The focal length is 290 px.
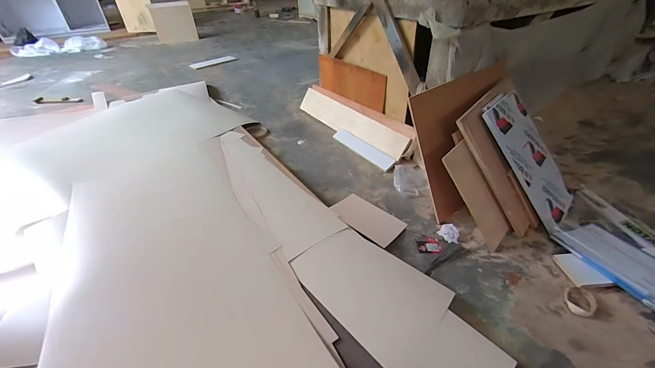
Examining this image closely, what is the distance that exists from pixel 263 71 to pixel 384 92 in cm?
152.7

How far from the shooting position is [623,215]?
3.914 ft

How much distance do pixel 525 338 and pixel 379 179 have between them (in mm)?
802

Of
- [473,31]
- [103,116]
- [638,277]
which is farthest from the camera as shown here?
[103,116]

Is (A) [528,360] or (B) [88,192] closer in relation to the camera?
(A) [528,360]

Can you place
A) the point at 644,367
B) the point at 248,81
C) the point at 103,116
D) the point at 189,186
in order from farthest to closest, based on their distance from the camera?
the point at 248,81
the point at 103,116
the point at 189,186
the point at 644,367

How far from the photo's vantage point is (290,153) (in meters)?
1.68

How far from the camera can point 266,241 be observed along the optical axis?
1040mm

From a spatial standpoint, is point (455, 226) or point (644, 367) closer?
point (644, 367)

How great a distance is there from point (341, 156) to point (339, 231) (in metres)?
0.68

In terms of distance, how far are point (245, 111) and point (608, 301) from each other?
2.04 metres

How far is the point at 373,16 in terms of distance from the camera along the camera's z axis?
1434 millimetres

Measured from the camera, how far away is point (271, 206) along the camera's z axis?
1.19 meters

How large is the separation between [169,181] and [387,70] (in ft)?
3.87

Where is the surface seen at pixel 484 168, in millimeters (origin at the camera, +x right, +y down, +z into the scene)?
(588, -59, 1099)

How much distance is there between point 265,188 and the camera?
4.155ft

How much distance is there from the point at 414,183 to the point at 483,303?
0.63 metres

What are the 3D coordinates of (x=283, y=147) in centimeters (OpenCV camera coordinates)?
(-25.8, -21.2, 171.9)

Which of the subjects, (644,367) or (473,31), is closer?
(644,367)

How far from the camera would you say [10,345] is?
767 mm

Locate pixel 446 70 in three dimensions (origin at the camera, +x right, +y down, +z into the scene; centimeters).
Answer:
(49.0, -46.8, 121.4)

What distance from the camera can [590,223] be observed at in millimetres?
1172

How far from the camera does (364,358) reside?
737 mm
